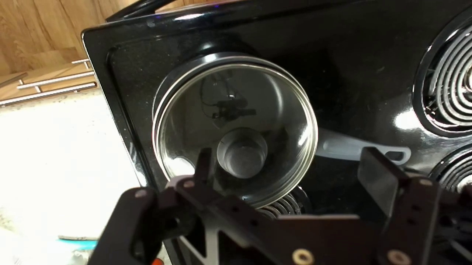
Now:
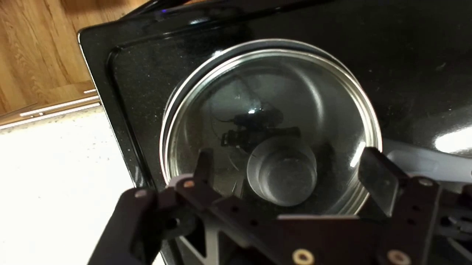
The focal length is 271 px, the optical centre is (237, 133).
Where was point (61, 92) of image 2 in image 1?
[45, 58]
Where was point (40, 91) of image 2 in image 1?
[23, 55]
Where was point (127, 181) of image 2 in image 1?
[122, 153]
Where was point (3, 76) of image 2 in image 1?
out of view
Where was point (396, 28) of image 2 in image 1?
[346, 37]
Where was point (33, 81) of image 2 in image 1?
[15, 45]
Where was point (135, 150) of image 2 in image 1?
[129, 128]
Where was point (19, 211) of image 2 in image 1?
[29, 174]
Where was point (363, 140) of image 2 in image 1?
[306, 130]
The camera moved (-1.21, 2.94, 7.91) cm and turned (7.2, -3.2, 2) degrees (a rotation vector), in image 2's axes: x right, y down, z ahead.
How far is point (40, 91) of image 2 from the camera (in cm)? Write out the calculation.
Match in image 1: (23, 55)
Lens distortion: small
Without the rotation = (23, 55) rotated by (-7.2, 3.2, -2) degrees = (50, 100)
Parallax in x = 50 − 40 = 10 px
Pixels from centre = 50 − 237 = -187 px
Depth = (focal length × move right − pixels from centre × move ahead) ÷ parallax = (271 × (-1.21) − (-187) × 7.91) ÷ 10 = (-327.91 − (-1479.17)) ÷ 10 = 1151.26 ÷ 10 = 115.1 cm
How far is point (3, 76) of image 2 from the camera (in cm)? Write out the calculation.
Match in image 1: out of view, so can't triangulate
Depth ≈ 110.7 cm
